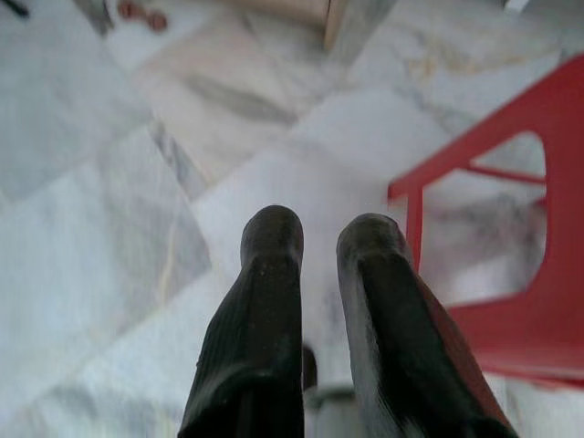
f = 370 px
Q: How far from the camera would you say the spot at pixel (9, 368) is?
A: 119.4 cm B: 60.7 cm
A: B: 60.7 cm
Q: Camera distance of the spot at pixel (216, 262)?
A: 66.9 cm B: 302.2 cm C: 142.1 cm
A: A: 66.9 cm
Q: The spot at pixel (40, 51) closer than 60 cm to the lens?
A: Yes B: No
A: B: No
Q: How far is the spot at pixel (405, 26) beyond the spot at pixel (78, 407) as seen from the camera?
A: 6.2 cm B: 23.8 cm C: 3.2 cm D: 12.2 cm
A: B: 23.8 cm
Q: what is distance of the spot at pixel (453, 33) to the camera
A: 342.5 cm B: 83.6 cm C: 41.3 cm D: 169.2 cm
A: B: 83.6 cm
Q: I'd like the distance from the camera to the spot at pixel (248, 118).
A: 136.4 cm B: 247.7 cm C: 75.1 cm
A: C: 75.1 cm
